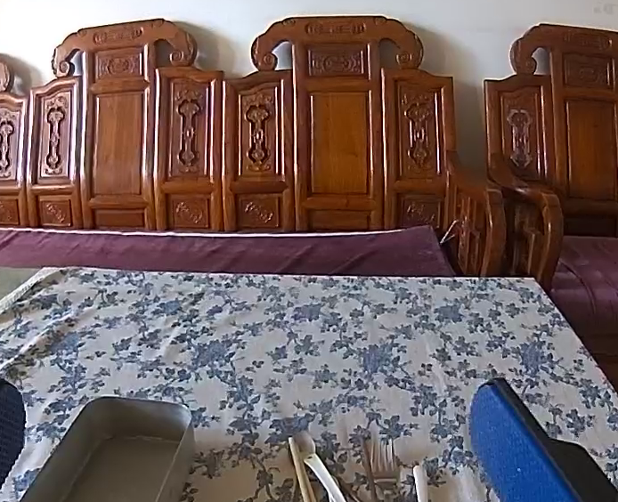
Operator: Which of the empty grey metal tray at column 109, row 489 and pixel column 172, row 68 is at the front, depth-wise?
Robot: the empty grey metal tray at column 109, row 489
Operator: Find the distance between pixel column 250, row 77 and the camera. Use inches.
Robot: 64.2 in
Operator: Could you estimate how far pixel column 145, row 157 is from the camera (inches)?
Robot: 66.1 in
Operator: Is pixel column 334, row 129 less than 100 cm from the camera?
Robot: no
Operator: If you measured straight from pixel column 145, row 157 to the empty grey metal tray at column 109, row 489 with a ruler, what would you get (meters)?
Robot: 1.342 m
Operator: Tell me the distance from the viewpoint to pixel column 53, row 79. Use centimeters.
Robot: 168.1 cm
